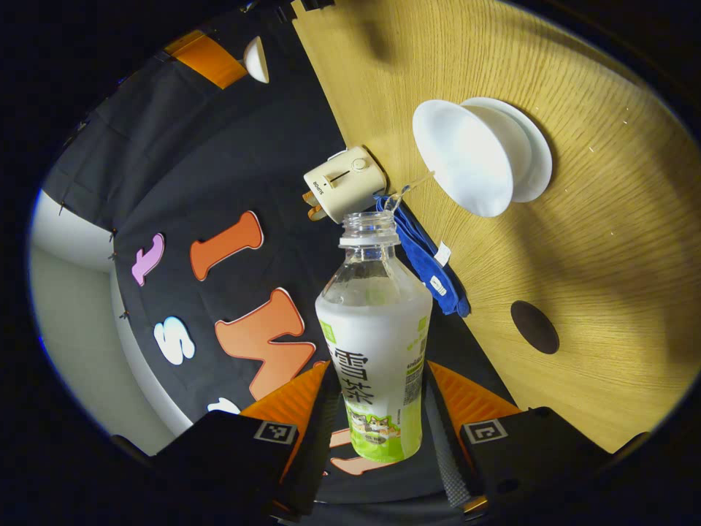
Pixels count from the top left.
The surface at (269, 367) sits 59.5 cm from the camera.
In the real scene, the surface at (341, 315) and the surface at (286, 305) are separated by 56.8 cm, point to point.
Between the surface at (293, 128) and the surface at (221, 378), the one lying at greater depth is the surface at (221, 378).
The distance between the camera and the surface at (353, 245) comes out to 10.2 cm.
